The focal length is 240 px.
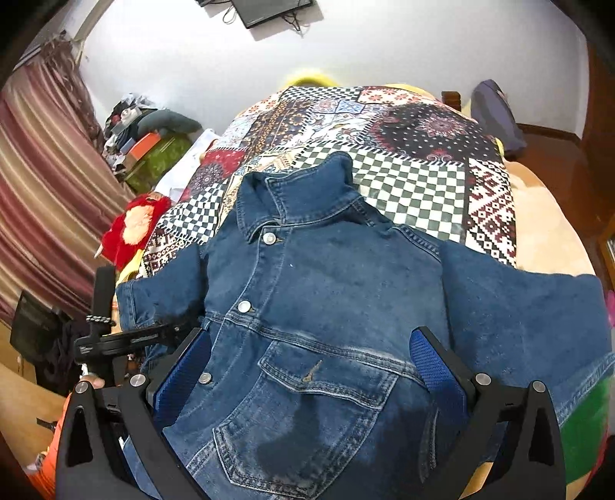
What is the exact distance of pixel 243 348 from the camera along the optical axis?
0.244m

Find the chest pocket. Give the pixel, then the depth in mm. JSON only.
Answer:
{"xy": [327, 380], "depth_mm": 180}

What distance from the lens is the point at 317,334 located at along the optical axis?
0.227 metres

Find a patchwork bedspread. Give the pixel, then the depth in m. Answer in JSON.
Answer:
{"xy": [418, 189], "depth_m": 0.295}

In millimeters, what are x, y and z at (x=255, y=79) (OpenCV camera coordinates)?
(-345, -1135, 1150)

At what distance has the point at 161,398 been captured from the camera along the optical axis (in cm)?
6.0

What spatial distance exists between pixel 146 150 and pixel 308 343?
1.648m

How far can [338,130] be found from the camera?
39.5 cm

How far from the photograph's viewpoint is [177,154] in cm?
142.1

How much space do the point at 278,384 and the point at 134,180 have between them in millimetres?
1846

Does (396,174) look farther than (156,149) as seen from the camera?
No

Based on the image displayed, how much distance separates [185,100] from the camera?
125.9 cm

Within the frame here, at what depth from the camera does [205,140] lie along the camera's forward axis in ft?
2.901

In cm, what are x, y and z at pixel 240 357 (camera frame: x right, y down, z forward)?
(-7.7, 10.9, 23.7)

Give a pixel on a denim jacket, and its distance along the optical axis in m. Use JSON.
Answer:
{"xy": [330, 292], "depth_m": 0.251}

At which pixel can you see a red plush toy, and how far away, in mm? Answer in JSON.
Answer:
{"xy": [132, 227], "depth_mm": 585}

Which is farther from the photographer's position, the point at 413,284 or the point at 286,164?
the point at 286,164

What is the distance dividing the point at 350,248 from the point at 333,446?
0.206 m

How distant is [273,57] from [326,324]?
1504mm

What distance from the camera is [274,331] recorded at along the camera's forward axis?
24.8 centimetres

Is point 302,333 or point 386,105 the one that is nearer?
point 302,333
